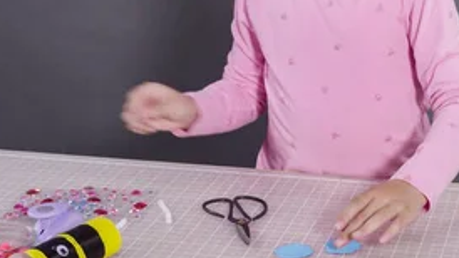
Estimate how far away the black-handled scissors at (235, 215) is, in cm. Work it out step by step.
Edge pixels: (202, 203), (251, 242)
Actual size parallel to the image plane: about 7.6 cm
Size in pixels = sqrt((251 - 202)^2 + (242 - 203)^2) = 63 px
Focal length: about 1070 px
Depth = focal length * actual size / size in pixels = 1070 * 7.6 / 63 = 129.1 cm
